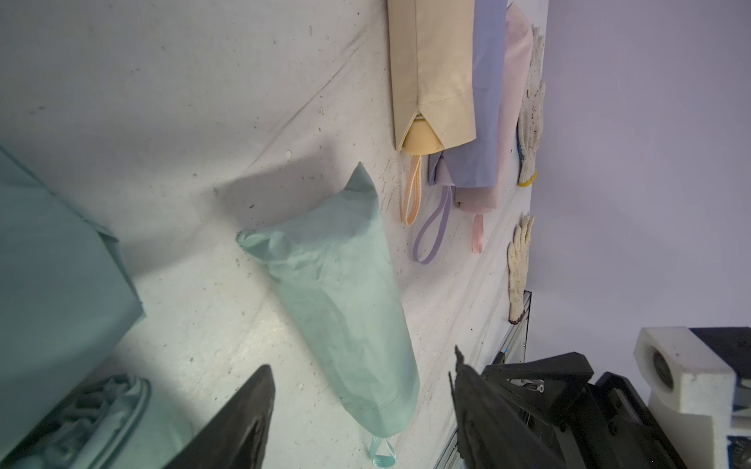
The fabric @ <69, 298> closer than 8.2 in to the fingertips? yes
